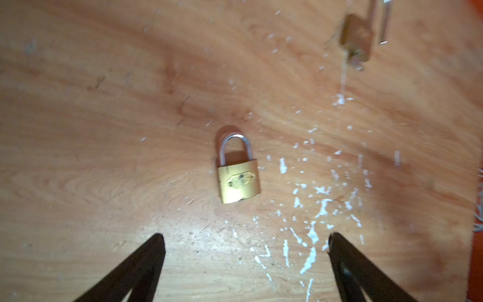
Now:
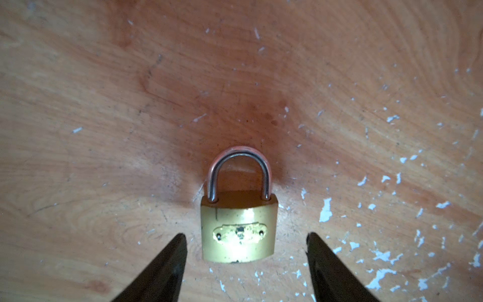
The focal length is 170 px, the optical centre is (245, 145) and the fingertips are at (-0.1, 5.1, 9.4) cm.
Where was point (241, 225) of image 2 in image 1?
[241, 173]
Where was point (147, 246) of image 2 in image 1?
[184, 210]
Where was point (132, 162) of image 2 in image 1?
[174, 153]
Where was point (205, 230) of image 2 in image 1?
[222, 183]
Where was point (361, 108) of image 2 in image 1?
[283, 109]
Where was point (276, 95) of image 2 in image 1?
[244, 107]
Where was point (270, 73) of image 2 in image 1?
[239, 98]
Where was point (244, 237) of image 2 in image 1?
[244, 181]
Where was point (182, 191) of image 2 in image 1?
[203, 167]
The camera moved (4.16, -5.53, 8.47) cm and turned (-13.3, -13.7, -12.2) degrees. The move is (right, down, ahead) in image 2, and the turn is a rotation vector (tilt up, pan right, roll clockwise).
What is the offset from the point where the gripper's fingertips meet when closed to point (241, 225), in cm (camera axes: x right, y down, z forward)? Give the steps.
Match in image 1: (241, 173)
Lens distortion: small
Corrected for the turn = (241, 173) rotated by (13.3, 13.7, 12.2) degrees = (280, 136)
Parallax in y = 136 − 225 = -89 px
Pixels from centre = 136 − 145 = -9 px
Depth = (focal length × move down − pixels from centre × move ahead) / parallax = (170 × (-5.53) − (-9) × 8.47) / (-89) = (-940.1 − (-76.23)) / (-89) = -863.87 / (-89) = 9.7 cm
Right of the camera ≈ -0.2 cm
Down from the camera ≈ 4.3 cm
Offset = (right, down, depth) − fingertips = (-0.2, 4.3, 9.7) − (-0.1, 5.1, 9.4) = (-0.1, -0.8, 0.3) cm
Between the fingers? maybe
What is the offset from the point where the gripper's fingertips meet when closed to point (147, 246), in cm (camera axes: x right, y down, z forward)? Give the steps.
Match in image 1: (184, 210)
Lens distortion: small
Corrected for the turn = (184, 210) rotated by (13.3, 13.7, 12.2) degrees = (222, 157)
Parallax in y = 157 − 246 = -89 px
Pixels from centre = 157 − 145 = 12 px
Depth = (focal length × move down − pixels from centre × move ahead) / parallax = (170 × (-5.53) − 12 × 8.47) / (-89) = (-940.1 − 101.64) / (-89) = -1041.74 / (-89) = 11.7 cm
Right of the camera ≈ -6.8 cm
Down from the camera ≈ 6.5 cm
Offset = (right, down, depth) − fingertips = (-6.8, 6.5, 11.7) − (-0.1, 5.1, 9.4) = (-6.7, 1.4, 2.3) cm
Between the fingers? no
